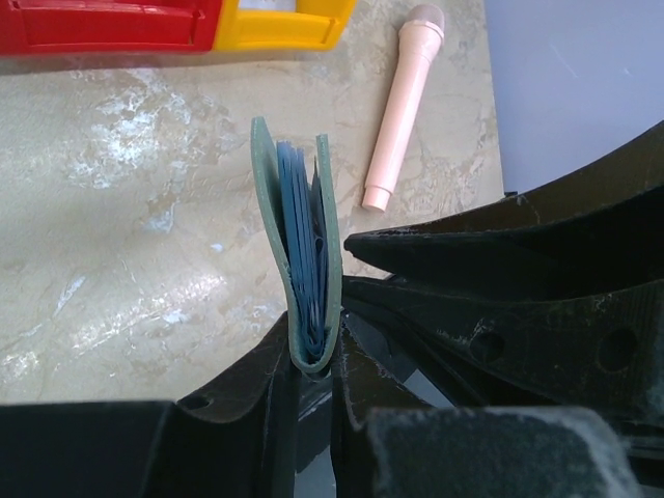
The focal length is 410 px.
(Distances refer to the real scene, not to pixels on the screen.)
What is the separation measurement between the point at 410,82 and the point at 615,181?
369mm

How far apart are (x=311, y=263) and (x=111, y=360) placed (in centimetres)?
21.6

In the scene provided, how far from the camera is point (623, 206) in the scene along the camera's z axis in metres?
0.089

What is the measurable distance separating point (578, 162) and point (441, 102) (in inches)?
9.96

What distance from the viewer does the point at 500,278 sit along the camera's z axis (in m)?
0.134

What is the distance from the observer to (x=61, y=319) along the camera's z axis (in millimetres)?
243

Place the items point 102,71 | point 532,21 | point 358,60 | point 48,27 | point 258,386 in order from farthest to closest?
point 532,21, point 358,60, point 102,71, point 48,27, point 258,386

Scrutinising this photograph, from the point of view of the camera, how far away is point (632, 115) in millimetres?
545

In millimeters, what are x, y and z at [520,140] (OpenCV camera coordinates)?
(295, -182, 654)

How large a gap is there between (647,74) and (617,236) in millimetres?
583

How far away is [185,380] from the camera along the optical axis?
0.988ft

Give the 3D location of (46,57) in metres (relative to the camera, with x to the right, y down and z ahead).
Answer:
(-0.168, -0.112, 0.230)

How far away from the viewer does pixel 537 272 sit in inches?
4.83

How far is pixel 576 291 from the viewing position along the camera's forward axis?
0.121 m

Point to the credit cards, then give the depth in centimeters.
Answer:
(307,244), 11.9 centimeters

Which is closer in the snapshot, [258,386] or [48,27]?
[258,386]

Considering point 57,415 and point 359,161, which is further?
point 359,161

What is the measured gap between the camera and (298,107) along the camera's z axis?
360mm
